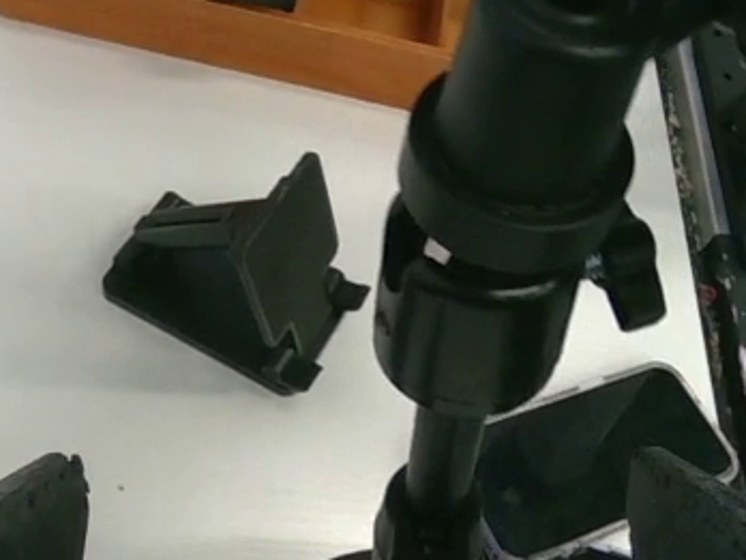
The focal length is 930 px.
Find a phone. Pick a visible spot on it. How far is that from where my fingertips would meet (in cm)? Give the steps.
Where the fingertips would meet: at (353, 473), depth: about 14.9 cm
Phone: at (556, 451), depth: about 46.3 cm
Forward = object depth - fingertip depth = 46.3 - 14.9 = 31.4 cm
Right of the fingertips: about 9.7 cm
Down from the fingertips: about 2.9 cm
Straight-line distance = sqrt(forward^2 + right^2 + down^2) = sqrt(31.4^2 + 9.7^2 + 2.9^2) = 33.0 cm
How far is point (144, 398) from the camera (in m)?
0.450
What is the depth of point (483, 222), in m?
0.122
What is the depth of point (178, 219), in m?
0.453
